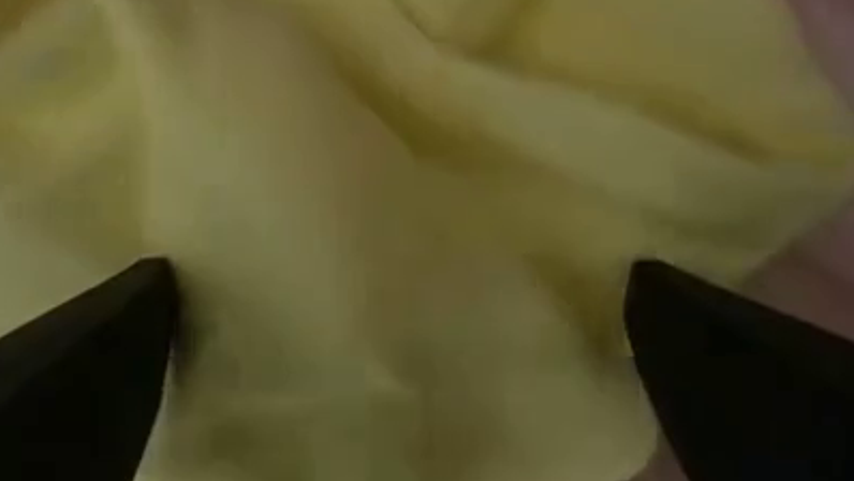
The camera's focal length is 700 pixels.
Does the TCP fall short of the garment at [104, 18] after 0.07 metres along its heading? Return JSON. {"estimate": false}
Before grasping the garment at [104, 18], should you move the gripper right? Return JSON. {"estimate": false}
